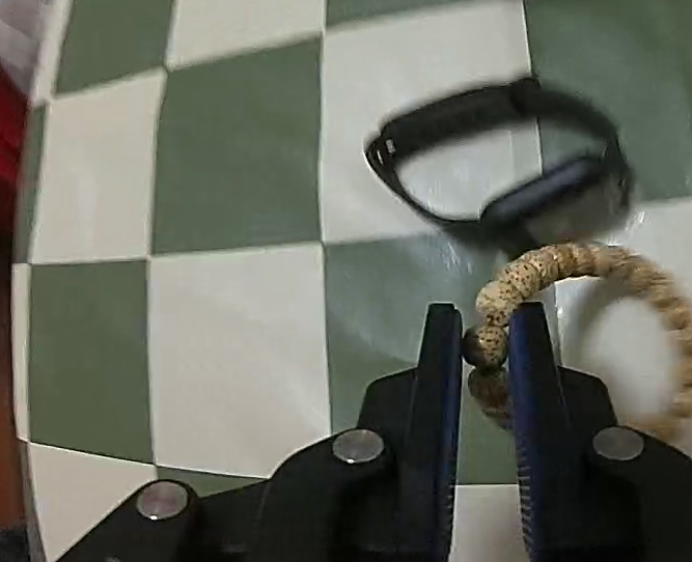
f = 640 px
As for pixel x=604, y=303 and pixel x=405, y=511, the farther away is pixel x=604, y=303.
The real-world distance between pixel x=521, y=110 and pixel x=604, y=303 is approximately 0.063 meters.
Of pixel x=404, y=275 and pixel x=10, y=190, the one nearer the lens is pixel x=404, y=275.
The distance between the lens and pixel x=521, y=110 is 0.181 meters.
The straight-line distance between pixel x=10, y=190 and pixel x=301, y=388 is 0.426 meters.
